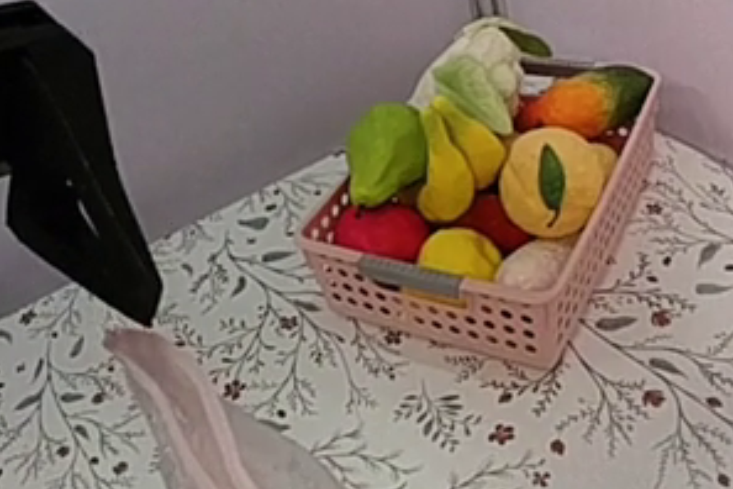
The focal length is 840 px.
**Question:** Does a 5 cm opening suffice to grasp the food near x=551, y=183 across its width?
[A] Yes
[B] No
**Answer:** B

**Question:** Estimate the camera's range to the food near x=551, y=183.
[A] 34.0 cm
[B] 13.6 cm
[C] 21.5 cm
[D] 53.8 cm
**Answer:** D

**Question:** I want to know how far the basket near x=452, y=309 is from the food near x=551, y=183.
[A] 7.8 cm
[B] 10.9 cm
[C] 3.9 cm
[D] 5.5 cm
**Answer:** B

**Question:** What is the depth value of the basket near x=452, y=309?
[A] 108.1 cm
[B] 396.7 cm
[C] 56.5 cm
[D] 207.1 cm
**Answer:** C

